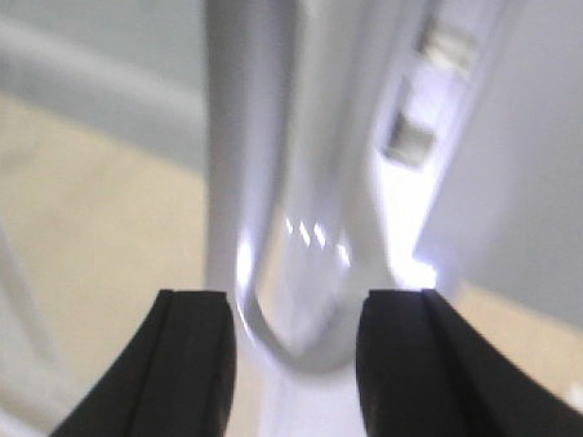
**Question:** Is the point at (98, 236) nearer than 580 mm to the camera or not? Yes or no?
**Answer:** no

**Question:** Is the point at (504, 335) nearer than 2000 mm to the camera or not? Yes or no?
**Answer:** yes

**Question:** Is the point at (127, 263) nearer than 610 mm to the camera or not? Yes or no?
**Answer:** no

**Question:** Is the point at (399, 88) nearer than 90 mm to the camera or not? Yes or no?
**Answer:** no

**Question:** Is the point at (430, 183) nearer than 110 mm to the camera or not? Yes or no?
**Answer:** no

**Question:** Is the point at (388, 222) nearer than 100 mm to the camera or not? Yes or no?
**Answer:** no

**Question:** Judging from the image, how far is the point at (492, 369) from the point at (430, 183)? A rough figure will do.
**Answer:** 168 mm

